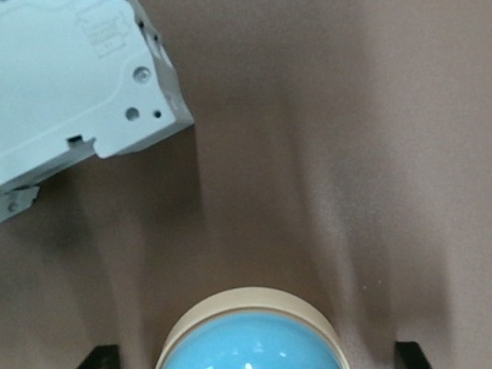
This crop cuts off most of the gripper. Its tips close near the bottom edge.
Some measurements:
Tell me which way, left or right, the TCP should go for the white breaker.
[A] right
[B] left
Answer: [B]
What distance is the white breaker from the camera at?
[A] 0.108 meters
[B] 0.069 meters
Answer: [A]
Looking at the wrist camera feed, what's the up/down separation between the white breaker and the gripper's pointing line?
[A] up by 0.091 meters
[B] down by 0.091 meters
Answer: [A]
